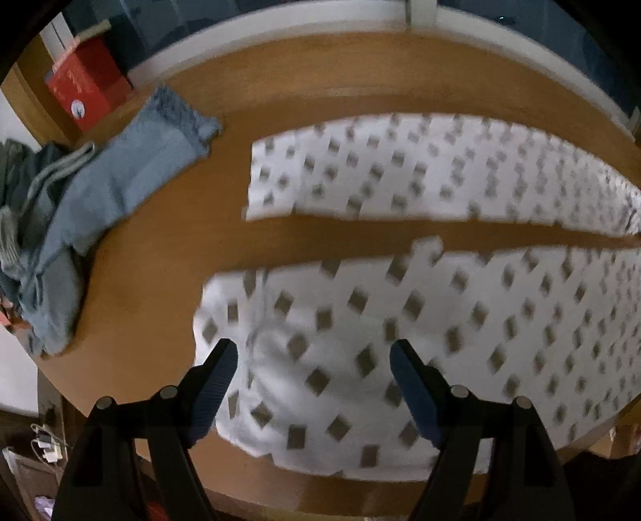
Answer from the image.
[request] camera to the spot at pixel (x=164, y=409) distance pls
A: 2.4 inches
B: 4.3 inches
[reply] A
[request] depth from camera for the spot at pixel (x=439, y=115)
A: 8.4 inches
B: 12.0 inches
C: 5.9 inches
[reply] A
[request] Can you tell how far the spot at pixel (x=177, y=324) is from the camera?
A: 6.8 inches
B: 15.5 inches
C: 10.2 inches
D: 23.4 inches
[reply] A
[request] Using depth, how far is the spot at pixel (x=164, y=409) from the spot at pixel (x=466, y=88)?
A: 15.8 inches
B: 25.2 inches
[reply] A
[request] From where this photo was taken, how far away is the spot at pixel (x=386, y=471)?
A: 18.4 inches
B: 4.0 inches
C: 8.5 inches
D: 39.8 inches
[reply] B
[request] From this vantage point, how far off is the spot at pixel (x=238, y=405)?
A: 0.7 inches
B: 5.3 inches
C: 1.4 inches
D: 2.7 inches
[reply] B
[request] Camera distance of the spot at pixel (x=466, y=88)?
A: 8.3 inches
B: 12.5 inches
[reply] A
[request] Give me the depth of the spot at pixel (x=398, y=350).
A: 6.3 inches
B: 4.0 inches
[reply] B
